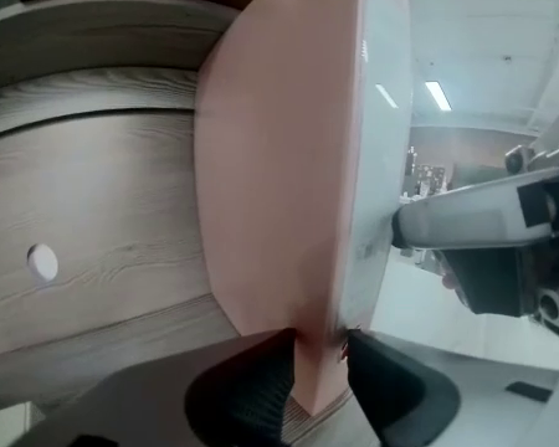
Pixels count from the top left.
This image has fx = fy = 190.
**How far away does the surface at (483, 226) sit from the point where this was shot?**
Roughly 0.042 m.

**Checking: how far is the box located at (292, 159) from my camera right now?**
Roughly 0.091 m.

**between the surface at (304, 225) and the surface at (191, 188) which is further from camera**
The surface at (191, 188).

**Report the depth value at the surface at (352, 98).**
Roughly 0.064 m.

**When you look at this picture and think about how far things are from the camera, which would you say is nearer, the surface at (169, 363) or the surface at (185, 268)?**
The surface at (169, 363).

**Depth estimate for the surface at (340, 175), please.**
Roughly 0.071 m.

